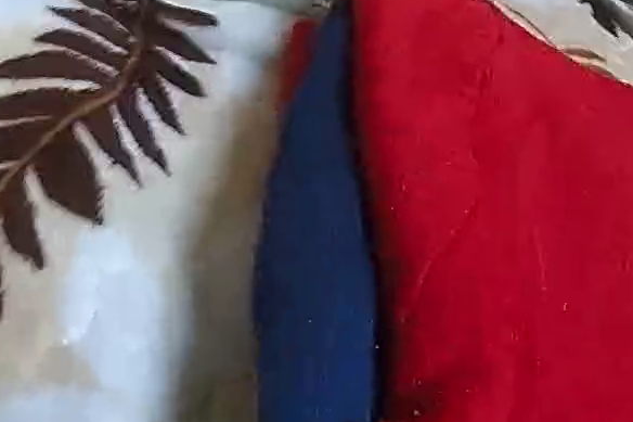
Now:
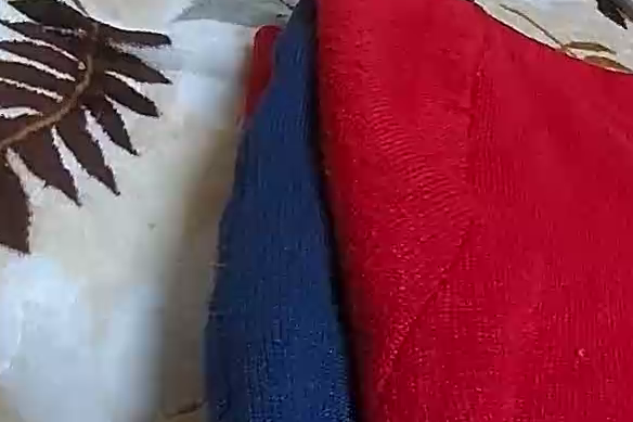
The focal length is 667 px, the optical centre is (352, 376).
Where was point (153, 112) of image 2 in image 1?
[199, 92]
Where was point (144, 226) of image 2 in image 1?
[194, 202]
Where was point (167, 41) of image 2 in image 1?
[213, 22]
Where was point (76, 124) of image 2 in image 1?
[131, 100]
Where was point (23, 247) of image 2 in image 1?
[96, 219]
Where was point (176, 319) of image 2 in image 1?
[234, 300]
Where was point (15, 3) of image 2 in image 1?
out of view
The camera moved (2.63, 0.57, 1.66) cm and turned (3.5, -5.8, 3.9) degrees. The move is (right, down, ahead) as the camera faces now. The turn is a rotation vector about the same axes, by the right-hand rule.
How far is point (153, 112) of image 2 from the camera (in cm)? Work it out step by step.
In image 1: (199, 92)
Lens distortion: too large to triangulate
Estimated depth ≈ 17.9 cm
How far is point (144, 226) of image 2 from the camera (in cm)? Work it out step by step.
In image 1: (194, 202)
Lens distortion: too large to triangulate
Estimated depth ≈ 15.6 cm
